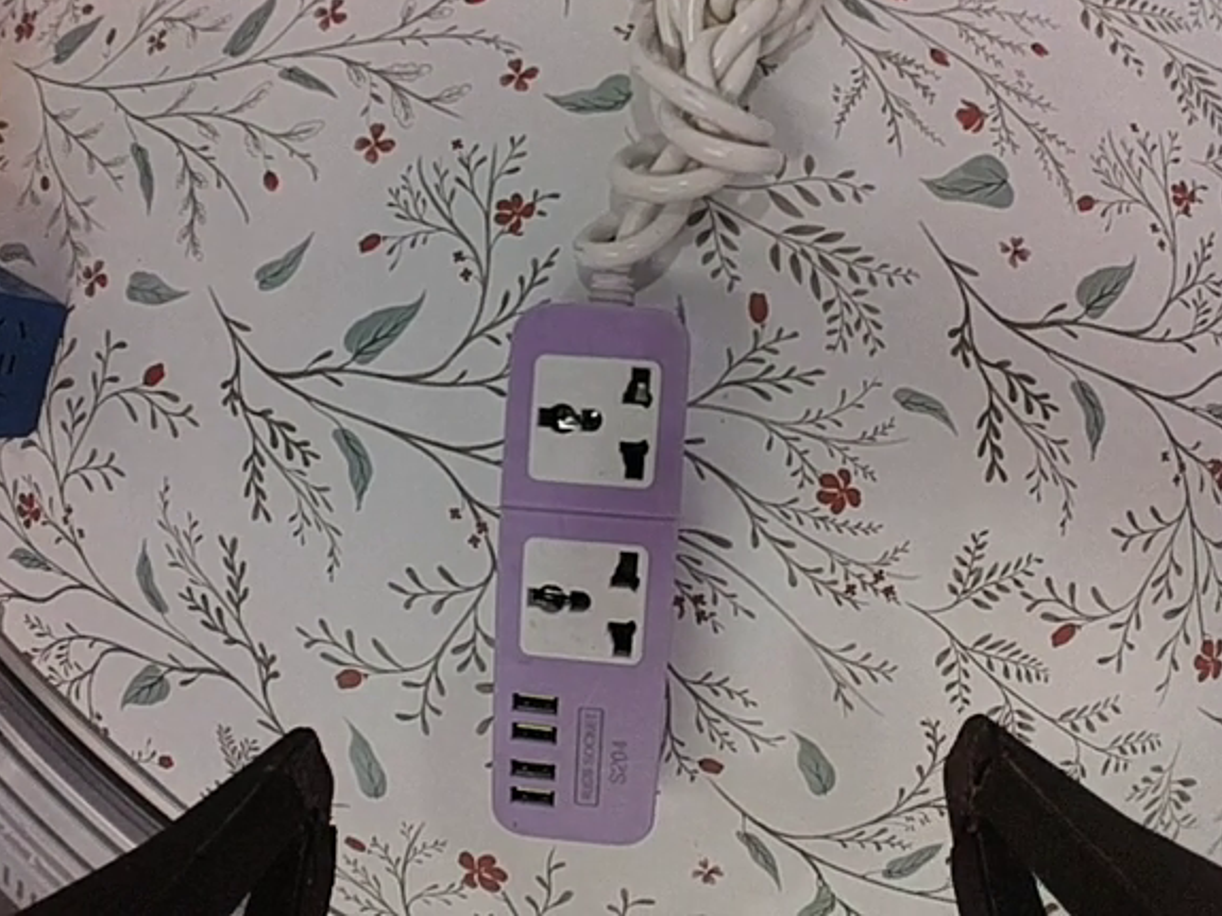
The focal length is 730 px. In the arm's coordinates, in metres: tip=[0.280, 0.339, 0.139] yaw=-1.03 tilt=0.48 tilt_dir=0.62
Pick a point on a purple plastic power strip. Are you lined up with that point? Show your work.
Purple plastic power strip: at (589, 555)
Spot straight below the gripper: (653, 614)
Offset right in the image ~ -0.017 m
Offset up in the image ~ 0.017 m
Image right, in the arm's axes = (cos(yaw), sin(yaw)) = (cos(-1.03), sin(-1.03)) = (0.515, -0.857)
Image up, in the arm's axes = (-sin(yaw), cos(yaw)) = (0.857, 0.515)
Move = offset right * image right + offset up * image up = -0.017 * (0.515, -0.857) + 0.017 * (0.857, 0.515) = (0.006, 0.023) m
Target = tip + move = (0.280, 0.339) + (0.006, 0.023) = (0.286, 0.362) m
Length of the move = sqrt(0.006**2 + 0.023**2) = 0.024 m
Lined up (within 0.02 m)? 0.024 >= 0.02, so no
